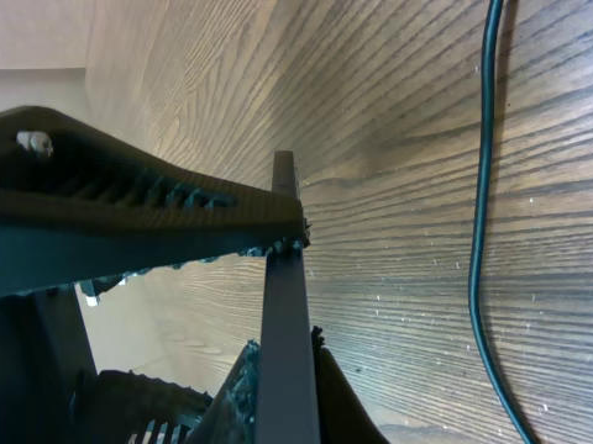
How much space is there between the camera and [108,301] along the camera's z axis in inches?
31.82

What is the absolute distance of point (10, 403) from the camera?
0.113 m

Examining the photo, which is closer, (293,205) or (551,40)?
(293,205)

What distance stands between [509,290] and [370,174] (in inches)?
3.59

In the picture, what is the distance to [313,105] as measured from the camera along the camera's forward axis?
0.811 ft

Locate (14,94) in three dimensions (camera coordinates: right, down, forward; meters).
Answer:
(-0.571, -0.259, 0.807)

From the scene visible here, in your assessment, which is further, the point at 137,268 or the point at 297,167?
the point at 297,167

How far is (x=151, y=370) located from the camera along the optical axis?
2.720ft

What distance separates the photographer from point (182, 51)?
0.384 metres

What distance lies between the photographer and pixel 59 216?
6.6 centimetres

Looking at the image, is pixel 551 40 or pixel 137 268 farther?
pixel 551 40

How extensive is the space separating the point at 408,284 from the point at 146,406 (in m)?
0.142

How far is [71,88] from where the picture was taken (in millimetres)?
865

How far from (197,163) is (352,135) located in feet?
0.807

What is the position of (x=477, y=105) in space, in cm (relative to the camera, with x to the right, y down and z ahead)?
(7.4, -4.8, 16.3)

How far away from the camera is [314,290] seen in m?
0.301

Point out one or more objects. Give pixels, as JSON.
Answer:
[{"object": "thin black charger cable", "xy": [482, 185]}]
